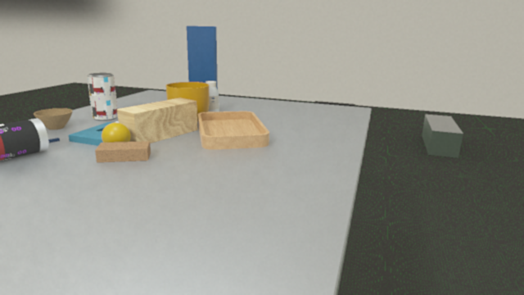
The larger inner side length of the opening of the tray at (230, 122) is 222 millimetres.
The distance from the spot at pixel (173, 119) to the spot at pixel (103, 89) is 255 millimetres.
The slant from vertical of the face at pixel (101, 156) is 0°.
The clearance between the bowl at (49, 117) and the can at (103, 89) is 60 millimetres.
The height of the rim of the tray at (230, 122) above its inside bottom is 22 millimetres.
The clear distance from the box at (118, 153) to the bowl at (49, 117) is 227 millimetres.
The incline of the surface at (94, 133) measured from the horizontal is 0°.
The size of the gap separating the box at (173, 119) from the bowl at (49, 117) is 180 millimetres.
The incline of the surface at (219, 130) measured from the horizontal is 0°.
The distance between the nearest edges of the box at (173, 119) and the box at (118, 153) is 41 millimetres.
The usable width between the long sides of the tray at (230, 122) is 137 millimetres.
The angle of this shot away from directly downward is 72°.
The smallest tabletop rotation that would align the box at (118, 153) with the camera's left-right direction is 10°.
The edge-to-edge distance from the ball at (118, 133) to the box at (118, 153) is 6 millimetres.
